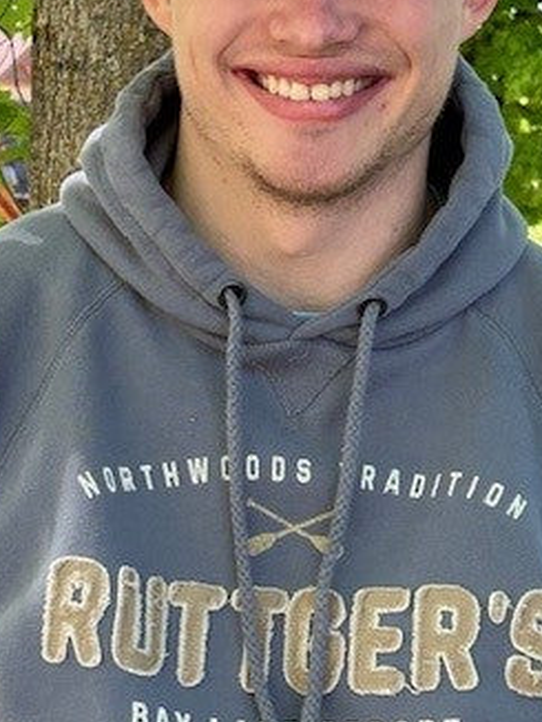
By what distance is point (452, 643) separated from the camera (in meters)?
2.25

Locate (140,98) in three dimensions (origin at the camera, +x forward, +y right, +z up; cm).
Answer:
(252, -15, 30)

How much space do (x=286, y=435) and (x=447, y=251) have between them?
275 mm

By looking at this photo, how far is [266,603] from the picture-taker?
2.25 m

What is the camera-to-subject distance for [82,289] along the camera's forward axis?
2370mm

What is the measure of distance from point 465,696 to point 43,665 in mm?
430

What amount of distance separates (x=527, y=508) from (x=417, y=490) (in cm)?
12

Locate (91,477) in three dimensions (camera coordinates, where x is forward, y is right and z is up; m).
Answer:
(2.26, -0.18, -0.12)

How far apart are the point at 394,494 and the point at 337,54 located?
46 cm

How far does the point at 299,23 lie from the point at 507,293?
0.39 meters

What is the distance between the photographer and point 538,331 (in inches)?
94.4

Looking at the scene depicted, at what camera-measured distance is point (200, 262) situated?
2321 mm

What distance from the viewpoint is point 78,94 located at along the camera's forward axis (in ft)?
11.4

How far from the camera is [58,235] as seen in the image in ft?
7.98

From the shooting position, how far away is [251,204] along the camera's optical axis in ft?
7.74

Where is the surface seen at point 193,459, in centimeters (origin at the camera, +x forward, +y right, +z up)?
(229, -8, -10)

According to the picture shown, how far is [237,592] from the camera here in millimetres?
2229

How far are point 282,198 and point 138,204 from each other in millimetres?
168
